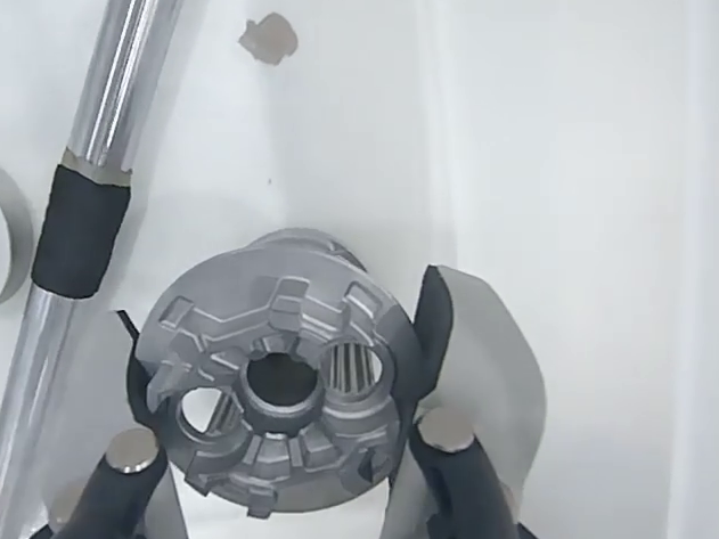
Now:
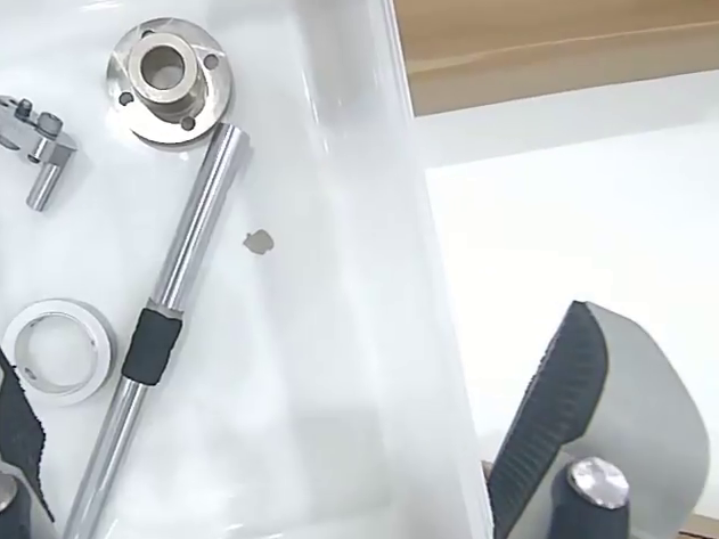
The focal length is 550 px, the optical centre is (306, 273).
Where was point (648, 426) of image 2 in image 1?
moved
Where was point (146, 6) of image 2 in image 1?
out of view
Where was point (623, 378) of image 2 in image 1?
moved
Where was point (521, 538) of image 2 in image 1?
on the gripper
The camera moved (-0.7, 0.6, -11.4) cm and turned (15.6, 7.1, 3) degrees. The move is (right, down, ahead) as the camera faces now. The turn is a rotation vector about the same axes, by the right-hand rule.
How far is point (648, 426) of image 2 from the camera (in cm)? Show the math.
In image 1: it moved, so can't triangulate
Depth by eye ~ 8.1 cm
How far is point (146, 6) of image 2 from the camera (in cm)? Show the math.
In image 1: out of view, so can't triangulate
Depth by eye ~ 25.1 cm
